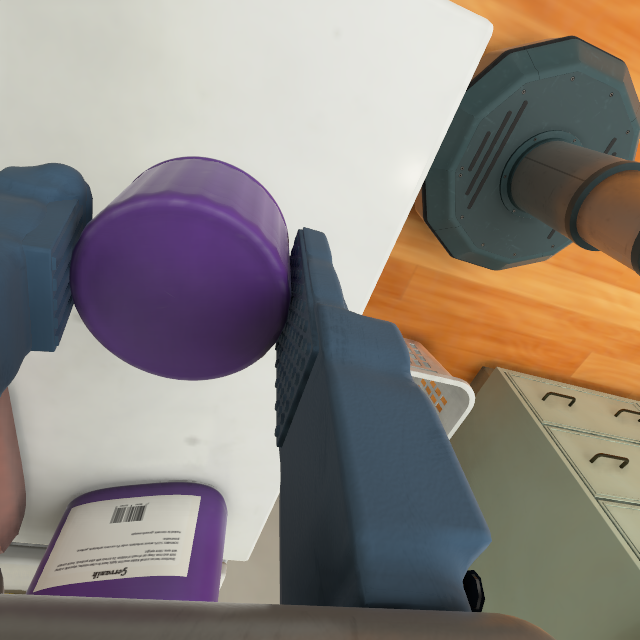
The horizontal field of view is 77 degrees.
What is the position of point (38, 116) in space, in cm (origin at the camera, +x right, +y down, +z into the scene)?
(-16.3, -11.8, 23.3)

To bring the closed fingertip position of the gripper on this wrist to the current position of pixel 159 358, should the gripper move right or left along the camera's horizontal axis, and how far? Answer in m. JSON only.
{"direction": "left", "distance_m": 0.034}

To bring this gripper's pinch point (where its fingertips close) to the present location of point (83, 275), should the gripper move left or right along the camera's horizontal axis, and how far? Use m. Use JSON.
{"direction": "left", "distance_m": 0.046}

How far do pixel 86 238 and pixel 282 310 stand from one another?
5.0cm

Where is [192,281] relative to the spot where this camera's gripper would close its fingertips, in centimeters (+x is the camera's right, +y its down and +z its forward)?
(-2.0, 0.9, -4.0)

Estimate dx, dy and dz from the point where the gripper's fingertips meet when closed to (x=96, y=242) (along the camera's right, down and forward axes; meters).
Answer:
(-0.041, 0.000, -0.047)

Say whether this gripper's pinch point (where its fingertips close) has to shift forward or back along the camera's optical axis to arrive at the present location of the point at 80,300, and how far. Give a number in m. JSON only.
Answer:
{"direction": "back", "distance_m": 0.040}

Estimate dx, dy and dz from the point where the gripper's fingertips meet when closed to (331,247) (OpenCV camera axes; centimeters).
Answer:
(2.1, -3.4, 15.0)

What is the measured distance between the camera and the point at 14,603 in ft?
0.097

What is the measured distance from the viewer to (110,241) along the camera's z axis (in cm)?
9.6

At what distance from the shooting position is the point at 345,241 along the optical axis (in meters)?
0.291

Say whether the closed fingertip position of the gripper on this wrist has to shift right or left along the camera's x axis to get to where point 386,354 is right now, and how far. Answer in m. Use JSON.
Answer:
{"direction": "right", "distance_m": 0.026}

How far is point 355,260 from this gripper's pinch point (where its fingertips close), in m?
0.164

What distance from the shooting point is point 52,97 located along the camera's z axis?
0.229 metres

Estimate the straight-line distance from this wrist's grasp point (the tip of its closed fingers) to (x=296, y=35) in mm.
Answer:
160

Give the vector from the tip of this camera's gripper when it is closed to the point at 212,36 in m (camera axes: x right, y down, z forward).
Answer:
(-0.046, -0.136, 0.077)

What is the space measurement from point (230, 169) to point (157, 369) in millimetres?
64

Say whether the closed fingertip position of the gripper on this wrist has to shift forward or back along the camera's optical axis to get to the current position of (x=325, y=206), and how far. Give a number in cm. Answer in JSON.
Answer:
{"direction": "forward", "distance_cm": 13.3}

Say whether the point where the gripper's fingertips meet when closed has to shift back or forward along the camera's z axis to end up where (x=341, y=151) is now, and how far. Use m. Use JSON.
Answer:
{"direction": "forward", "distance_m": 0.115}

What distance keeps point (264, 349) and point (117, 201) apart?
5.3 centimetres
